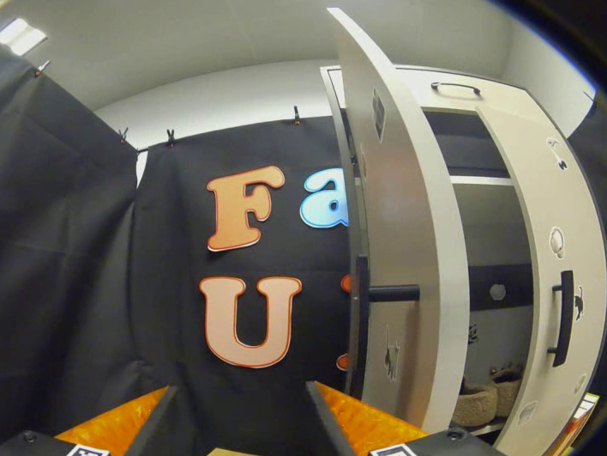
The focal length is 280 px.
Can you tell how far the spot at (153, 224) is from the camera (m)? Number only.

1.031

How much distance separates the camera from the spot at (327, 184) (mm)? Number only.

1051

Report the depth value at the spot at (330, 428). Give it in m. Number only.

0.087

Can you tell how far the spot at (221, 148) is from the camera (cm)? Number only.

119.7

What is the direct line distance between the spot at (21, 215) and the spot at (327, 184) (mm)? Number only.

1042

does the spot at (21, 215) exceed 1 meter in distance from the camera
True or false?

false

